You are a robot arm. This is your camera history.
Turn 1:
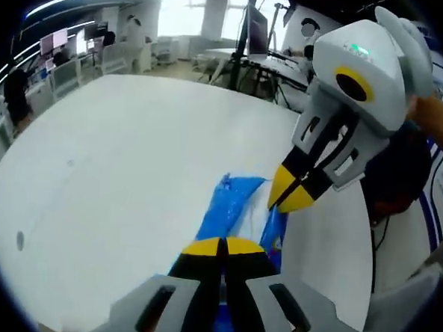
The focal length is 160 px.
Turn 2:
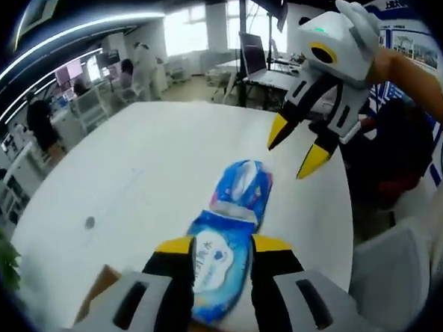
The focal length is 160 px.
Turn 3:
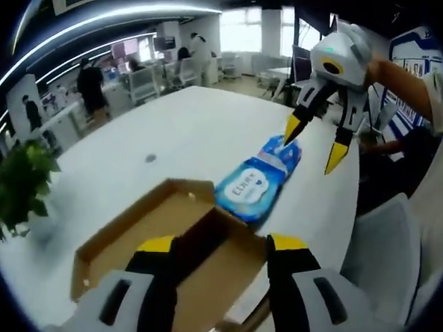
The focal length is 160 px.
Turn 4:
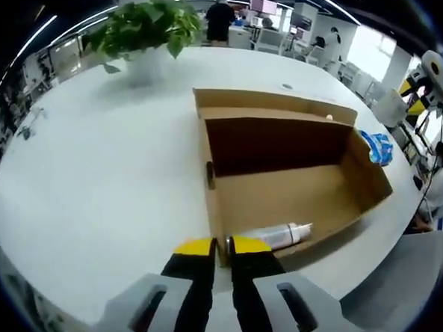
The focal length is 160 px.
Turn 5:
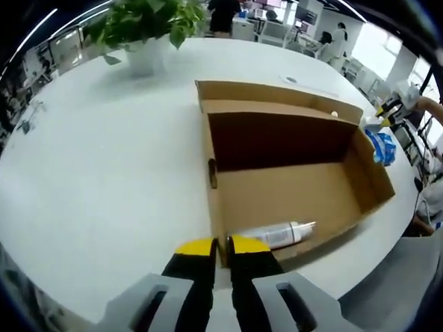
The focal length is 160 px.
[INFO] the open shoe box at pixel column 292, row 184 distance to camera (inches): 9.0
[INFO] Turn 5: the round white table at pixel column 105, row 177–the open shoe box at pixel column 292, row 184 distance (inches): 11.9
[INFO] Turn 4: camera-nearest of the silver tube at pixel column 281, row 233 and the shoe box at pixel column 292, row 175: silver tube
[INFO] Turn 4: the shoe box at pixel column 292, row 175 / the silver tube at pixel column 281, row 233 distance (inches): 4.6
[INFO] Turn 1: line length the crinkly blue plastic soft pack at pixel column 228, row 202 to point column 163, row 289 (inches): 4.6
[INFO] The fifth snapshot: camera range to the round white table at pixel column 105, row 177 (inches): 8.2
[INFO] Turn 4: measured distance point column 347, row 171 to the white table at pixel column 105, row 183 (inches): 18.0
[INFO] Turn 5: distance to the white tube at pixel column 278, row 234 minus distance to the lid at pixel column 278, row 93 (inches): -6.2
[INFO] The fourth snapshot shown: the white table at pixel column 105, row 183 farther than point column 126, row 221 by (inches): 1.1
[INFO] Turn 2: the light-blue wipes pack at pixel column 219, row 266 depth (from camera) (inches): 7.9
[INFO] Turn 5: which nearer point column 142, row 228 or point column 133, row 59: point column 142, row 228
